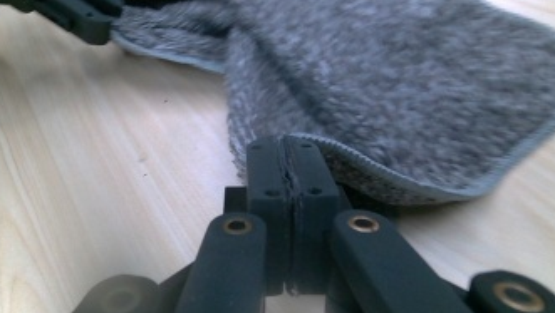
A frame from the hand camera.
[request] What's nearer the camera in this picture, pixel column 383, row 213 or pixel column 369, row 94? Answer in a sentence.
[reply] In the comparison between pixel column 383, row 213 and pixel column 369, row 94, the closer to the camera is pixel column 383, row 213.
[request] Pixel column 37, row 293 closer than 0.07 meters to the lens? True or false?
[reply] False.
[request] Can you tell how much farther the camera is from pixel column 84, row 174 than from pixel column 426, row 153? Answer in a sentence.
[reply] The distance from the camera to pixel column 84, row 174 minus the distance to pixel column 426, row 153 comes out to 0.034 meters.
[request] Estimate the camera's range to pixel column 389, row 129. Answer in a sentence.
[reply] The distance from the camera to pixel column 389, row 129 is 0.168 meters.
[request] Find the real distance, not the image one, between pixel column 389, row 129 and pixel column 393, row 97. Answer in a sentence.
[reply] The Euclidean distance from pixel column 389, row 129 to pixel column 393, row 97 measures 0.019 meters.
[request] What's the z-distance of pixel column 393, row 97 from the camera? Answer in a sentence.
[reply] The photo places pixel column 393, row 97 at a depth of 0.177 meters.
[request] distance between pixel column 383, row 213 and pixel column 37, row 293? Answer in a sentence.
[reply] The 3D distance between pixel column 383, row 213 and pixel column 37, row 293 comes to 0.157 meters.
